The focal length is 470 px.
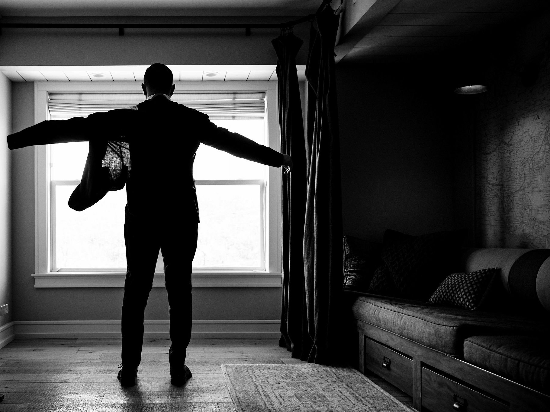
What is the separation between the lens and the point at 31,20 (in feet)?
11.8

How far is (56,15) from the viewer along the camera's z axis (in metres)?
3.63

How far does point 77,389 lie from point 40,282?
1707mm

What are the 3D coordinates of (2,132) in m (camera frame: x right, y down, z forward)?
(-2.12, -0.58, 3.64)

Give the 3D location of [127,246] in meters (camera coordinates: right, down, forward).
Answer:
(-0.76, 0.21, 2.41)

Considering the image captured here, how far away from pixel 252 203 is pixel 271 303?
2.83 ft

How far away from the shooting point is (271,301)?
3.97 m

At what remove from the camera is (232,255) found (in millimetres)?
4089

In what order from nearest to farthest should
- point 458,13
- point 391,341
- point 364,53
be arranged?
point 391,341
point 458,13
point 364,53

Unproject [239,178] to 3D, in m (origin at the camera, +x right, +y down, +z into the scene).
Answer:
(-0.31, -0.24, 4.11)

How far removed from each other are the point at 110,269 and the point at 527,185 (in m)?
3.17

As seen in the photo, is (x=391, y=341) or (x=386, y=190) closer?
(x=391, y=341)

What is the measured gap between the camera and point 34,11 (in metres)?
3.56

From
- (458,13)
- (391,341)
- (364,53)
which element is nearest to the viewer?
(391,341)

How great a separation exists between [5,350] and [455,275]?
10.1ft

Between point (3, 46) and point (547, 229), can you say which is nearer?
point (547, 229)

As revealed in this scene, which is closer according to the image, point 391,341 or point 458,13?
point 391,341

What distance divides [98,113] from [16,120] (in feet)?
6.72

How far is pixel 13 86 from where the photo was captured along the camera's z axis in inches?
154

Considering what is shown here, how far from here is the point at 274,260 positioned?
3995 mm

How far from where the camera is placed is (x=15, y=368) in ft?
9.39

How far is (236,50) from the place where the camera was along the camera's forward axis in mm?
3693

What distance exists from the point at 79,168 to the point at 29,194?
454mm
